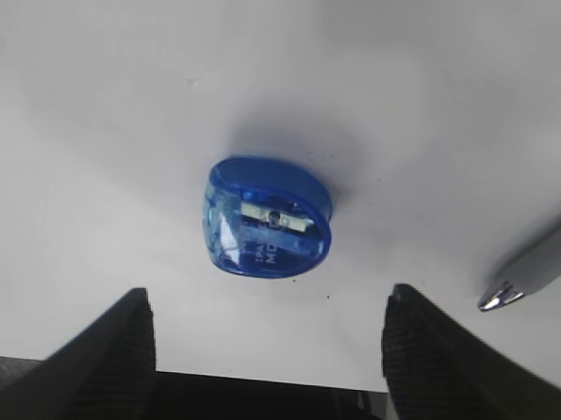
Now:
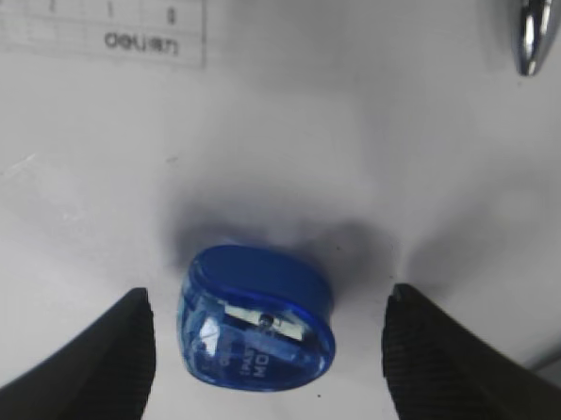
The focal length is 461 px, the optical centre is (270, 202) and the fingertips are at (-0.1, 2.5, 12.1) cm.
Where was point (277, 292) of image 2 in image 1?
[284, 188]
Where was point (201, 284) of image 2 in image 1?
[220, 185]
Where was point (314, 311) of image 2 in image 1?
[314, 206]
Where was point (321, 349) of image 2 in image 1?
[319, 236]
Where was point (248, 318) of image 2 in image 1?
[259, 216]
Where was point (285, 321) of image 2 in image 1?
[290, 216]
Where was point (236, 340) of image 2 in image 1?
[250, 233]
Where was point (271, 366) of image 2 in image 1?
[279, 254]
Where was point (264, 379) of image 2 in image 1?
[274, 267]
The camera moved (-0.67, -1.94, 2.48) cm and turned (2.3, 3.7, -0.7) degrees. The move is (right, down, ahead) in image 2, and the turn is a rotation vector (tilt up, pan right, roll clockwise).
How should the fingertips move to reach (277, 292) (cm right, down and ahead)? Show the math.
Match in image 1: (284, 188)
Lens distortion: small
With the camera's turn undone = (284, 188) rotated by (-2.3, -3.7, 0.7) degrees = (254, 207)
Shift in y = 207 − 292 = -85 px
Pixels from centre = 207 − 202 = 5 px
Depth = (focal length × move down − pixels from centre × move ahead) ÷ shift = (461 × (-1.94) − 5 × 2.48) ÷ (-85) = (-894.34 − 12.4) ÷ (-85) = -906.74 ÷ (-85) = 10.7 cm
Right of the camera = (x − centre x) × depth ÷ focal length = (277 − 270) × 10.7 ÷ 461 = 0.2 cm
Down from the camera = (y − centre y) × depth ÷ focal length = (292 − 202) × 10.7 ÷ 461 = 2.1 cm
Offset = (right, down, depth) − fingertips = (0.2, 2.1, 10.7) − (-0.1, 2.5, 12.1) = (0.3, -0.4, -1.4) cm
Between the fingers? yes
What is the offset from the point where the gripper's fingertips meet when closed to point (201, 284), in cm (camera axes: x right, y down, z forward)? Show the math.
Match in image 1: (220, 185)
Lens distortion: small
With the camera's turn undone = (220, 185) rotated by (-2.3, -3.7, 0.7) degrees = (190, 203)
Shift in y = 203 − 284 = -81 px
Pixels from centre = 203 − 202 = 1 px
Depth = (focal length × move down − pixels from centre × move ahead) ÷ shift = (461 × (-1.94) − 1 × 2.48) ÷ (-81) = (-894.34 − 2.48) ÷ (-81) = -896.82 ÷ (-81) = 11.1 cm
Right of the camera = (x − centre x) × depth ÷ focal length = (201 − 270) × 11.1 ÷ 461 = -1.7 cm
Down from the camera = (y − centre y) × depth ÷ focal length = (284 − 202) × 11.1 ÷ 461 = 2.0 cm
Offset = (right, down, depth) − fingertips = (-1.7, 2.0, 11.1) − (-0.1, 2.5, 12.1) = (-1.6, -0.5, -1.0) cm
Between the fingers? yes
